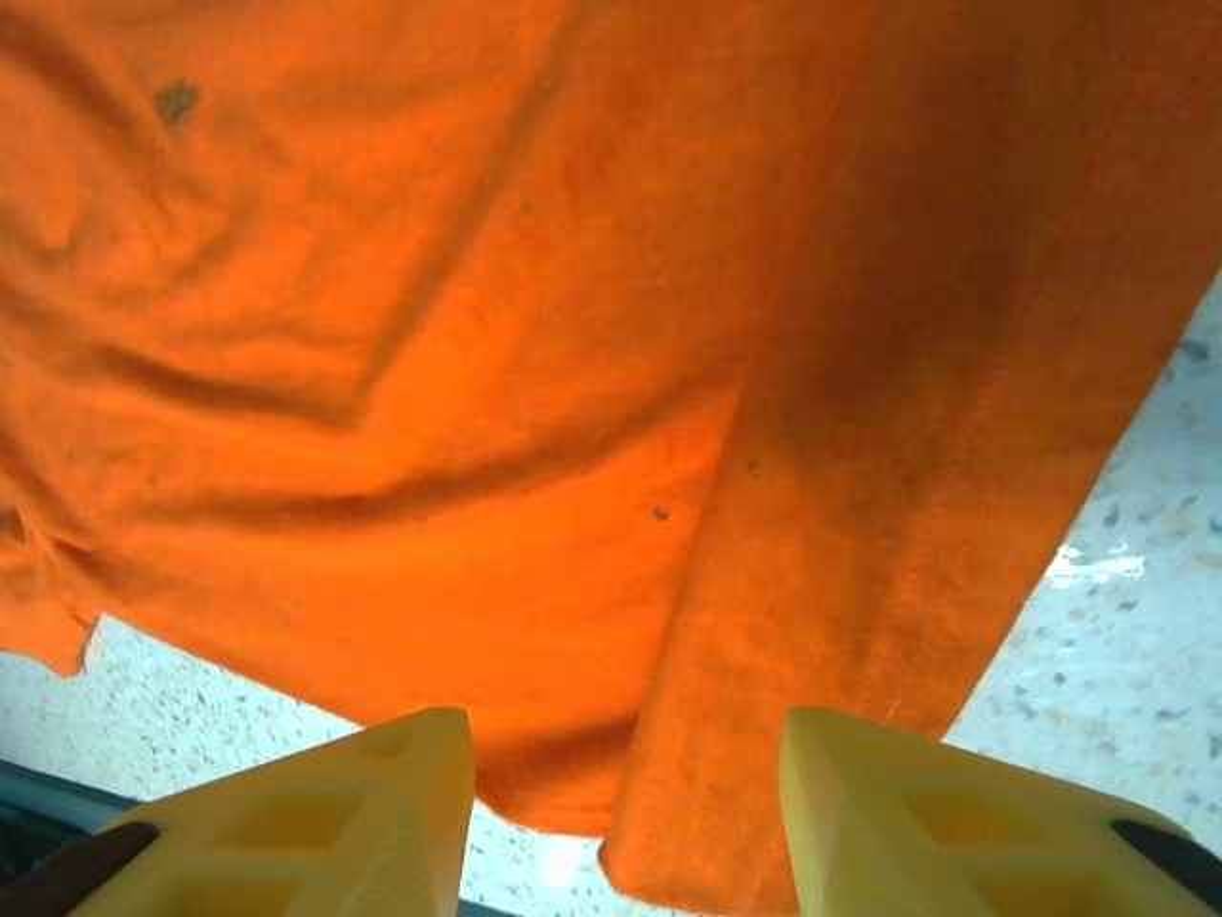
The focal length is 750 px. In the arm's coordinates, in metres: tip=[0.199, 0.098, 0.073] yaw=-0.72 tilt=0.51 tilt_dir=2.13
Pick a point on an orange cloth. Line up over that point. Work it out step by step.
Orange cloth: at (625, 381)
Spot straight below the gripper: (763, 570)
Error right in the picture ≈ -0.034 m
Error up in the picture ≈ 0.031 m
Picture right, in the arm's axes = (cos(yaw), sin(yaw)) = (cos(-0.72), sin(-0.72)) = (0.752, -0.659)
Picture up, in the arm's axes = (-sin(yaw), cos(yaw)) = (0.659, 0.752)
Move = error right * picture right + error up * picture up = -0.034 * (0.752, -0.659) + 0.031 * (0.659, 0.752) = (-0.005, 0.046) m
New position = tip + move = (0.199, 0.098) + (-0.005, 0.046) = (0.194, 0.144) m
Distance to move = sqrt((-0.005)^2 + 0.046^2) = 0.046 m
Lined up to begin with (within 0.02 m)? 0.046 >= 0.02, so no
